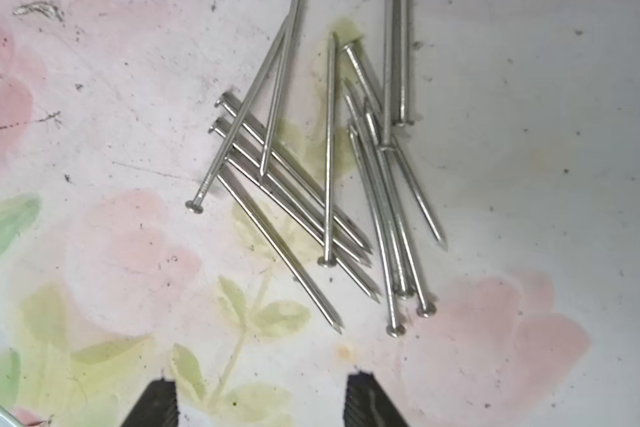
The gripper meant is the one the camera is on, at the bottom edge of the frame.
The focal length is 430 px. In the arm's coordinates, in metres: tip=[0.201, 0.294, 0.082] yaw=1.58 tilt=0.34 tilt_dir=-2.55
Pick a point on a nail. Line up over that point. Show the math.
Nail: at (247, 204)
Where the gripper would land: (294, 265)
Offset right in the image ≈ -0.018 m
Offset up in the image ≈ 0.020 m
Image right, in the arm's axes = (cos(yaw), sin(yaw)) = (cos(1.58), sin(1.58)) = (-0.009, 1.000)
Image up, in the arm's axes = (-sin(yaw), cos(yaw)) = (-1.000, -0.009)
Move = offset right × image right + offset up × image up = -0.018 × (-0.009, 1.000) + 0.020 × (-1.000, -0.009) = (-0.020, -0.018) m
New position = tip + move = (0.201, 0.294) + (-0.020, -0.018) = (0.181, 0.276) m
Distance to move = √((-0.020)² + (-0.018)²) = 0.027 m
Already lined up (within 0.02 m)? 0.027 ≥ 0.02, so no
